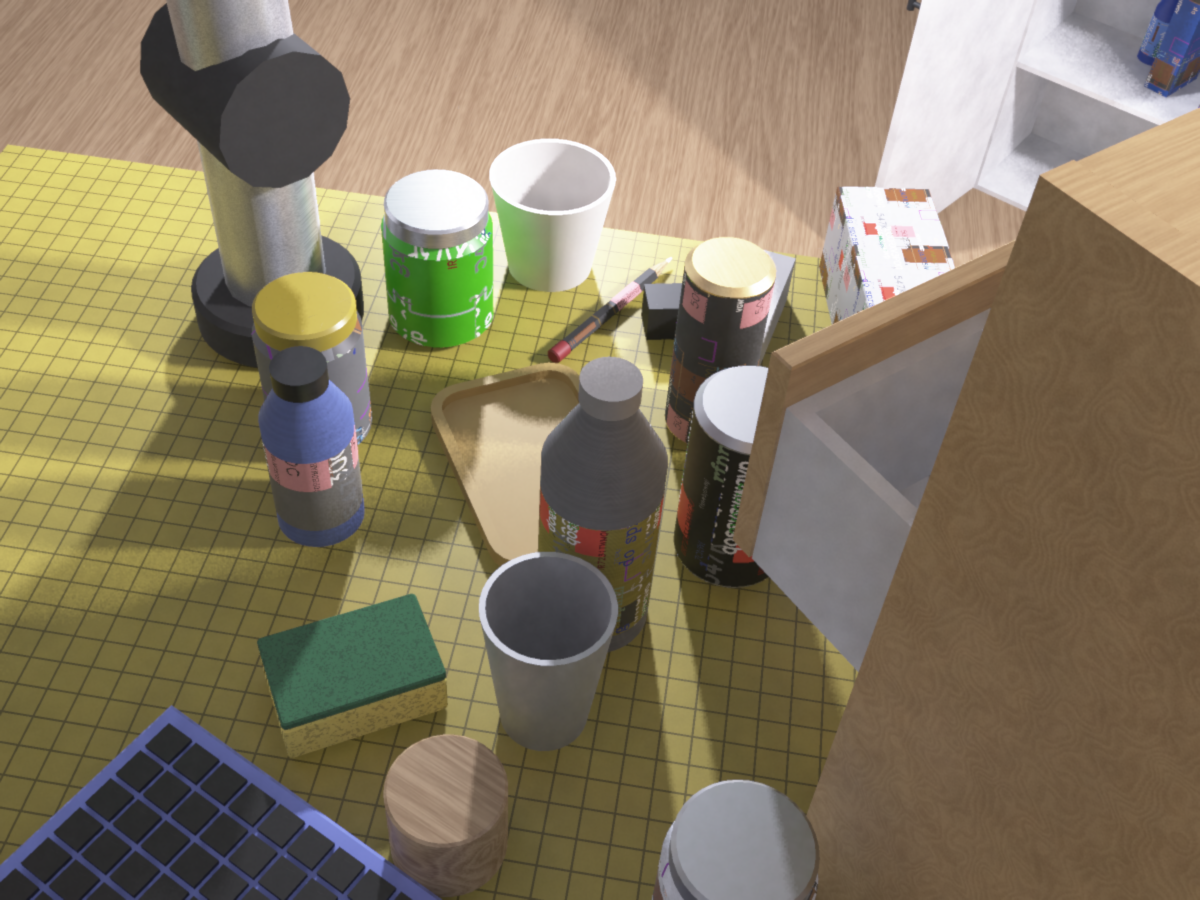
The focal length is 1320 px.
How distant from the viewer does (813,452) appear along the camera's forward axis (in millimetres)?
518

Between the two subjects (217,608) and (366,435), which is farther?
(366,435)

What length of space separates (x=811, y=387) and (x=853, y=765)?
158mm

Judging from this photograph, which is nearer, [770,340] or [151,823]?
[151,823]

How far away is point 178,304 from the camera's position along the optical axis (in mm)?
902

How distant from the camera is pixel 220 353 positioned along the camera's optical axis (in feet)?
2.835

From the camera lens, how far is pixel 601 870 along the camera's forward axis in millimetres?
644

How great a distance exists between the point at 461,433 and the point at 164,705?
0.246 meters

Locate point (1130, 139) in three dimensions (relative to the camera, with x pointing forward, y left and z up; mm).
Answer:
(354, -143, 84)

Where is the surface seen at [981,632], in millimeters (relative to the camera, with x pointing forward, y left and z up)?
(436, -127, -61)

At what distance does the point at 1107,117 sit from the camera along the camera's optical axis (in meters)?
2.292

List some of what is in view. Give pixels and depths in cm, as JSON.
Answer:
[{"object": "pencil", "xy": [604, 313], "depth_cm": 90.5}, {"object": "cup", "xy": [551, 186], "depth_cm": 94.3}]

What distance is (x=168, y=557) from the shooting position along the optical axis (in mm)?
757

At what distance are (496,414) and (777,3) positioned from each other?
208.7 cm

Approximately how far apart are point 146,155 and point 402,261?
5.162 feet

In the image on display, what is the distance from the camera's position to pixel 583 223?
0.883 metres

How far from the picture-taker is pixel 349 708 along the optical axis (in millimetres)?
662

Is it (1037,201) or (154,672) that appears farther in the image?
(154,672)
